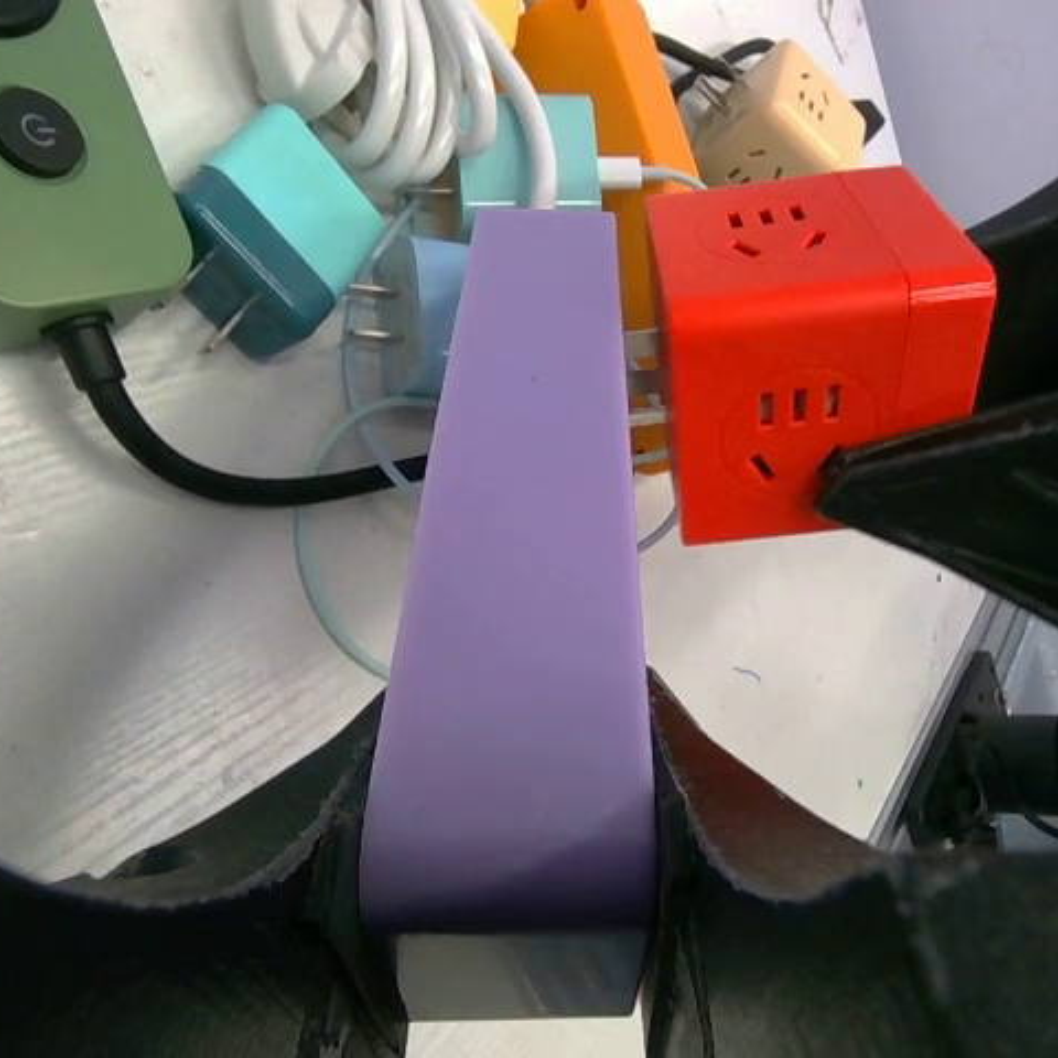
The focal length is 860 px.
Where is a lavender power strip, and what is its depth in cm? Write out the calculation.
Position in the image: (523, 576)
Endpoints: (402, 614), (642, 614)
Apparent size = 642 − 402 = 240 px
Physical size ≈ 3.1 cm
Distance from the camera = focal length × physical size / apparent size = 860 × 3.1 / 240 = 11.1 cm
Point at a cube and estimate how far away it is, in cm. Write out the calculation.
Position in the image: (810, 353)
Endpoints: (663, 370), (989, 334)
Apparent size = √((989 − 663)² + (370 − 334)²) = 328 px
Physical size ≈ 6.1 cm
Distance from the camera = focal length × physical size / apparent size = 860 × 6.1 / 328 = 16.0 cm
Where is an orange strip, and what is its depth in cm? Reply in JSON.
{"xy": [602, 87], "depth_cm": 27.6}
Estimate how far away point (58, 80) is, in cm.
16.0
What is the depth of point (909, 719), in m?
0.525
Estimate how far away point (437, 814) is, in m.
0.092
